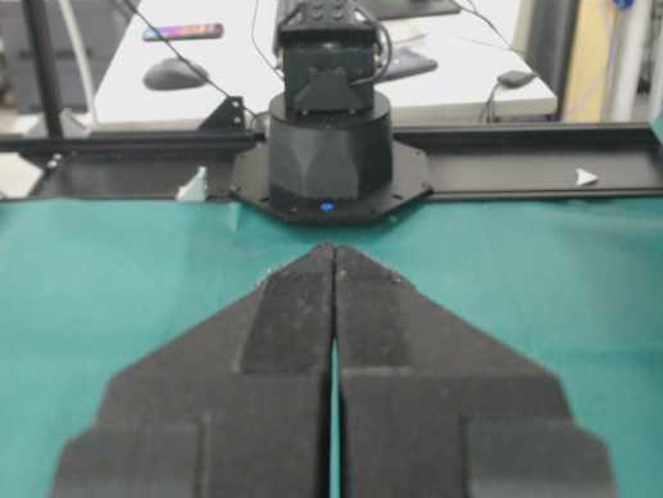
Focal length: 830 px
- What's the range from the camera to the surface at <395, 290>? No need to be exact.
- Close to 0.12 meters.
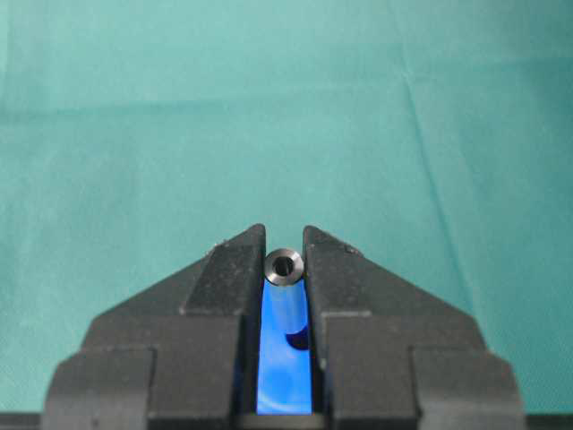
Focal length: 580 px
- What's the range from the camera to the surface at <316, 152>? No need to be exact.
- Close to 0.33 meters.
